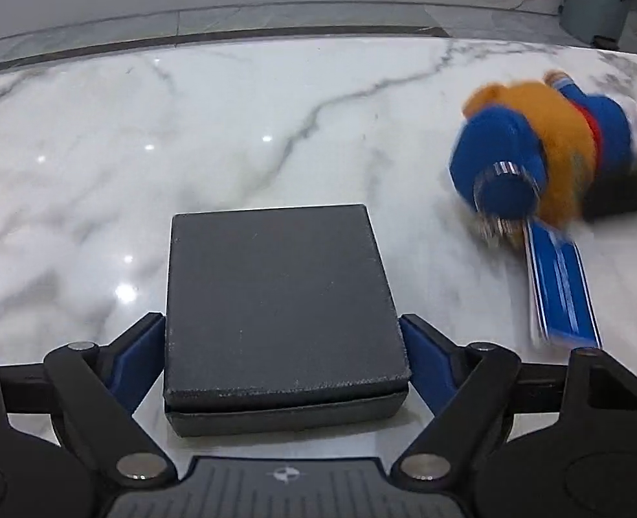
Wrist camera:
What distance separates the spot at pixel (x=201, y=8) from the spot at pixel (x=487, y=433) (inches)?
58.9 inches.
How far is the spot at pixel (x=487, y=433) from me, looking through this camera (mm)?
76 millimeters.
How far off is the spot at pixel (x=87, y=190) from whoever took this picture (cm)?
21.9 centimeters.
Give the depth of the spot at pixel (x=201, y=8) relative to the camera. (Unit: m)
1.294 meters.
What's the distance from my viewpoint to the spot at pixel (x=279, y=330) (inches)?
5.3 inches.
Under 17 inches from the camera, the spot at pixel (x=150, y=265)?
Yes.
